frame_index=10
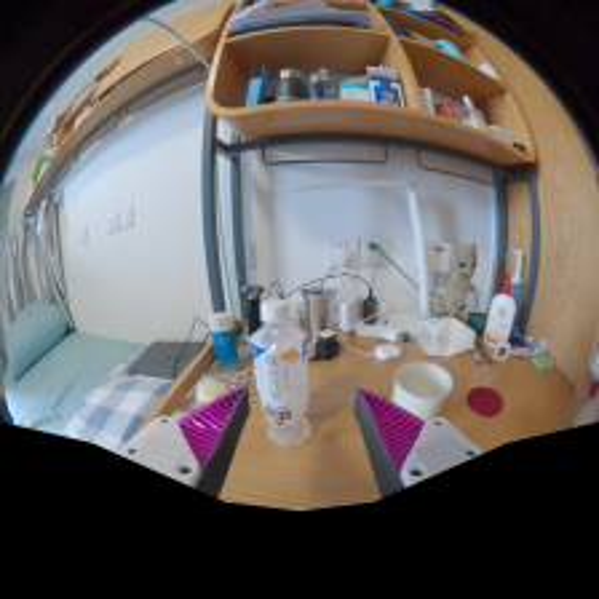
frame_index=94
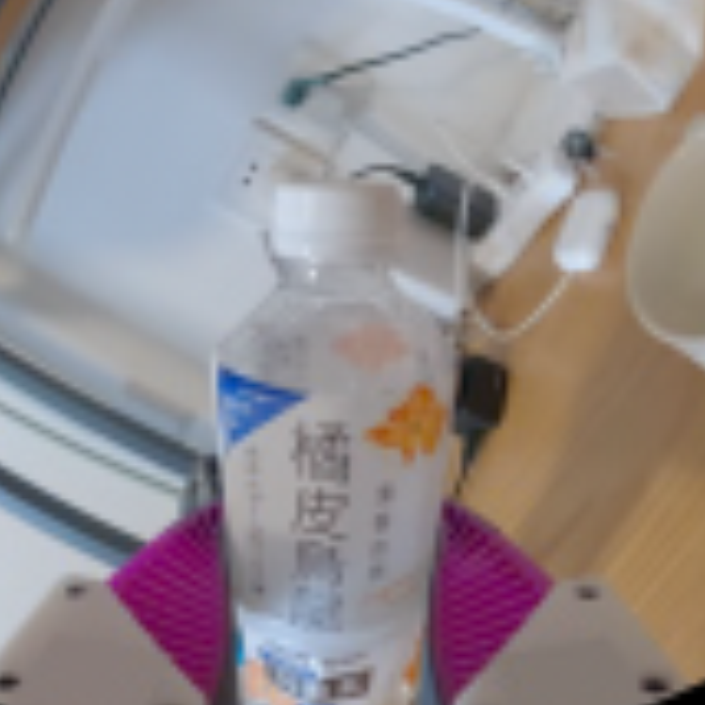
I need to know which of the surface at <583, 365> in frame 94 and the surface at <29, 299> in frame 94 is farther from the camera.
surface at <29, 299> in frame 94
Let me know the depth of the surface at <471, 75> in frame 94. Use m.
0.493
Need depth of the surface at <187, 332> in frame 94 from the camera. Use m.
0.550
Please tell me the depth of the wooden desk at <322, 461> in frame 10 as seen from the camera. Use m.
0.267
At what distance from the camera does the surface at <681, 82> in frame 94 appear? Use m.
0.296
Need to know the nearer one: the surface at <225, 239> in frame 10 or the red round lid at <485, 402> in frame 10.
red round lid at <485, 402> in frame 10
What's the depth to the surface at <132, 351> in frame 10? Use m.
0.816
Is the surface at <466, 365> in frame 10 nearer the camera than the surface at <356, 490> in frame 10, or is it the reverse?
surface at <356, 490> in frame 10
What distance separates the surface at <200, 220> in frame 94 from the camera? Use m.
0.514
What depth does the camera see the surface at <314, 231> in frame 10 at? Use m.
0.623
